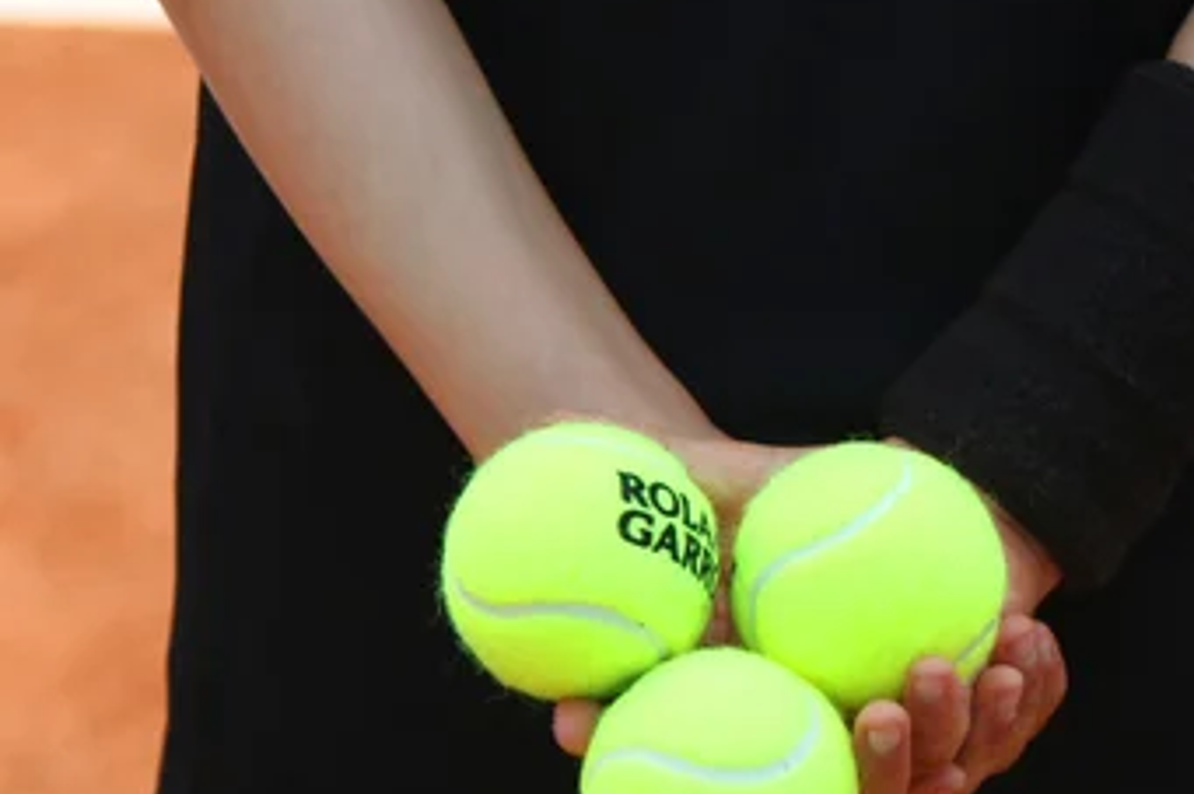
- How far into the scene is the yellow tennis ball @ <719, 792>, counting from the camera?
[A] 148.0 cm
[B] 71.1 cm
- [A]
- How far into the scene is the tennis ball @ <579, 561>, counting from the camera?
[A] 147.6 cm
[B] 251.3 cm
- [A]
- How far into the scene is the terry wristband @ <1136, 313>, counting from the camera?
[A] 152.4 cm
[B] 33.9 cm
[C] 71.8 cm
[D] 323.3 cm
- [A]
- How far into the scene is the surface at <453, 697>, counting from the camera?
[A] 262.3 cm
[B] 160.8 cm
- [B]
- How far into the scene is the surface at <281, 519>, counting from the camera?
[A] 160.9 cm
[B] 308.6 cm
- [A]
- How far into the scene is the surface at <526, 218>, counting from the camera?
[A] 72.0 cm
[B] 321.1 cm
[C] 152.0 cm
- [C]
